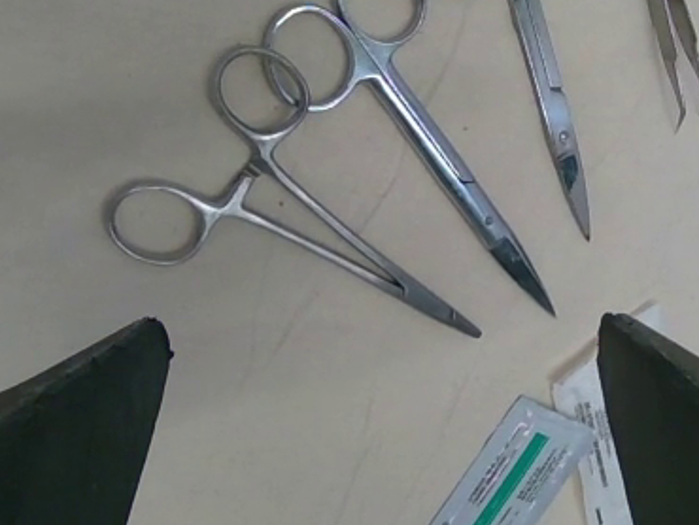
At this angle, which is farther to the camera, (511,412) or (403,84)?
(511,412)

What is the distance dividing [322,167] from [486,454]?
0.145 meters

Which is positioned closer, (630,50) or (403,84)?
(403,84)

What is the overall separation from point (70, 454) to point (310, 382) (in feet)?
0.476

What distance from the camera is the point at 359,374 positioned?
0.855ft

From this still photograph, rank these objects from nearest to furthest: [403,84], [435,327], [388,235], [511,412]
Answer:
[403,84] → [388,235] → [435,327] → [511,412]

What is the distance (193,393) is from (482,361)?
0.355ft

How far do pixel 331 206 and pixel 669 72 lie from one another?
5.52 inches

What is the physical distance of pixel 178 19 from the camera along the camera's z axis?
192mm

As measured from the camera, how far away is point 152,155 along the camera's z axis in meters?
0.203

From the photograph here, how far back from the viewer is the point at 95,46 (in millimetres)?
187

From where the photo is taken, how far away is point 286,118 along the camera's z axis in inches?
8.43

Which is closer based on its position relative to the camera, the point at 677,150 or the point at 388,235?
the point at 388,235

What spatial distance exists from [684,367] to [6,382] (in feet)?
0.585

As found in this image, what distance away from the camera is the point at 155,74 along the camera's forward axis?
7.68 inches

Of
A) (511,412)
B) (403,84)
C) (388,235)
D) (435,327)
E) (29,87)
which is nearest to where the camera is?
(29,87)

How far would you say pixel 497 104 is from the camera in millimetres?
240

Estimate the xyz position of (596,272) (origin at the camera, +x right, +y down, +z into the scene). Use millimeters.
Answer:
(99, 4, 288)

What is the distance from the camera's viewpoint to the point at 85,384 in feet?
0.379

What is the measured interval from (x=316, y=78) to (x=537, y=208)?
9.9 cm

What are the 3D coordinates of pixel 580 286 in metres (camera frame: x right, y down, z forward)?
(0.092, 0.009, 0.287)

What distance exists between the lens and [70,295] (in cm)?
21.0

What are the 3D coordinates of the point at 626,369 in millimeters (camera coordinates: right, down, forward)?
(49, 19, 128)
